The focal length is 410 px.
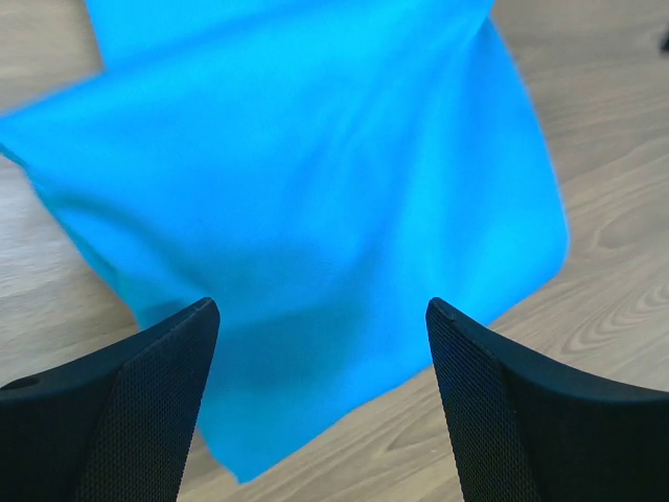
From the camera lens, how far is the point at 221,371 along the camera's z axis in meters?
0.170

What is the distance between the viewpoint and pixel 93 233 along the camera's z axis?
0.149 m

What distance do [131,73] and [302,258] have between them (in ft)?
0.322

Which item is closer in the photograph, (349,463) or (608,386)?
(608,386)

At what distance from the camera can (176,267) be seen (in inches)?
6.33

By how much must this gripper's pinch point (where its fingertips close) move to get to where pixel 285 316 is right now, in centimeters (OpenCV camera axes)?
(-1.6, 0.8, 3.2)

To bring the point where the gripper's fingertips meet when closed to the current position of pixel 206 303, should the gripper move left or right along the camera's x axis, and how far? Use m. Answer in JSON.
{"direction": "left", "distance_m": 0.039}

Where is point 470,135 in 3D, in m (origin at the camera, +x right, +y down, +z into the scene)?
(0.069, -0.062, 0.211)

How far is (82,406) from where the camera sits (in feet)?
0.236

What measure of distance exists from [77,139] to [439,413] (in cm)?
23.9

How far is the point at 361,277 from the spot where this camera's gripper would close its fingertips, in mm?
48

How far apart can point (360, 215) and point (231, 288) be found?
0.066 metres

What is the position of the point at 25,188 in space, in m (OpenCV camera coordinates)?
(-0.121, -0.026, 0.156)

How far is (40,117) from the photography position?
0.139 metres

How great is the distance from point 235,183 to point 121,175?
4.1 centimetres

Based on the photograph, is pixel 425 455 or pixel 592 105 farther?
pixel 592 105

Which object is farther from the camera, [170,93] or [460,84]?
[460,84]

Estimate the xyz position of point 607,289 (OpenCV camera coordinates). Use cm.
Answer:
(21.5, 2.6, 32.2)

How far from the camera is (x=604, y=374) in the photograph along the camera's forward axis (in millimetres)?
330

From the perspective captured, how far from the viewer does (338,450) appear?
0.227m

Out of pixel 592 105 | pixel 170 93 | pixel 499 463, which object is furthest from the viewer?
pixel 592 105

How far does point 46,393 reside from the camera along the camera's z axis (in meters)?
0.066

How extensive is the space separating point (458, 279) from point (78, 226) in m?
0.169

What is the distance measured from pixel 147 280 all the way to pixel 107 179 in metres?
0.040

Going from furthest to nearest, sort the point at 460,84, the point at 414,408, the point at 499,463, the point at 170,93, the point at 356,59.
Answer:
the point at 414,408 > the point at 460,84 > the point at 356,59 > the point at 170,93 > the point at 499,463

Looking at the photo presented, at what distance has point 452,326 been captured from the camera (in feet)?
0.391

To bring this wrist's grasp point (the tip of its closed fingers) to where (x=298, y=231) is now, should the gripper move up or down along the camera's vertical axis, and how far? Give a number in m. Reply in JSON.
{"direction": "up", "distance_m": 0.029}
